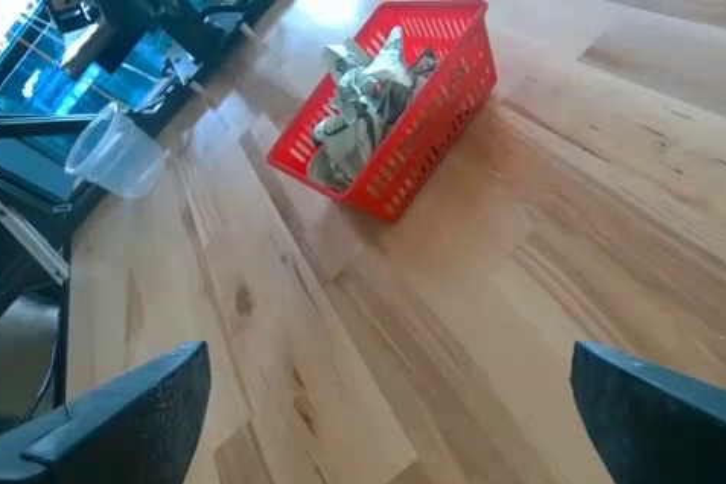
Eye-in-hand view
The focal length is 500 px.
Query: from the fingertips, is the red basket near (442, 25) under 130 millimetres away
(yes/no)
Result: No
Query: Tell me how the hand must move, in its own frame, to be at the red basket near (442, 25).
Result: 53 millimetres to the right; 98 millimetres up; 275 millimetres forward
